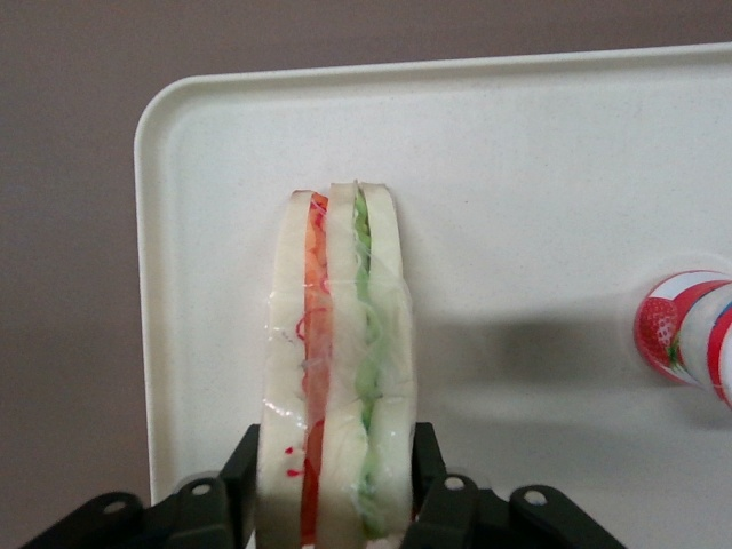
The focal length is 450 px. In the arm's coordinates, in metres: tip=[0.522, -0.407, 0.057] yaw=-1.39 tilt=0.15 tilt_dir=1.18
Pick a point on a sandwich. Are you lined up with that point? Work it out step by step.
Sandwich: pixel (334, 463)
Going straight down, the gripper lands at: (336, 423)
Gap right in the picture: about 0.009 m
Gap up in the picture: about 0.009 m (measured parallel to the ground, though from here the point appears below the landing spot)
Picture right, in the arm's axes = (cos(yaw), sin(yaw)) = (cos(-1.39), sin(-1.39)) = (0.180, -0.984)
Picture up, in the arm's axes = (-sin(yaw), cos(yaw)) = (0.984, 0.180)
Move = gap right * picture right + gap up * picture up = 0.009 * (0.180, -0.984) + 0.009 * (0.984, 0.180) = (0.010, -0.007) m
New position = tip + move = (0.522, -0.407) + (0.010, -0.007) = (0.532, -0.414) m
Length of the move = sqrt(0.010^2 + (-0.007)^2) = 0.012 m
Lined up (within 0.02 m)? 0.012 < 0.02, so yes
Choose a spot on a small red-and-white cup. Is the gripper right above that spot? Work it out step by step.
Small red-and-white cup: pixel (682, 331)
Going straight down, the gripper lands at: (336, 423)
Gap right in the picture: about 0.126 m
Gap up in the picture: about 0.033 m
Picture right, in the arm's axes = (cos(yaw), sin(yaw)) = (cos(-1.39), sin(-1.39)) = (0.180, -0.984)
Picture up, in the arm's axes = (-sin(yaw), cos(yaw)) = (0.984, 0.180)
Move = gap right * picture right + gap up * picture up = 0.126 * (0.180, -0.984) + 0.033 * (0.984, 0.180) = (0.055, -0.118) m
New position = tip + move = (0.522, -0.407) + (0.055, -0.118) = (0.577, -0.525) m
Length of the move = sqrt(0.055^2 + (-0.118)^2) = 0.130 m
Lined up (within 0.02 m)? 0.130 >= 0.02, so no
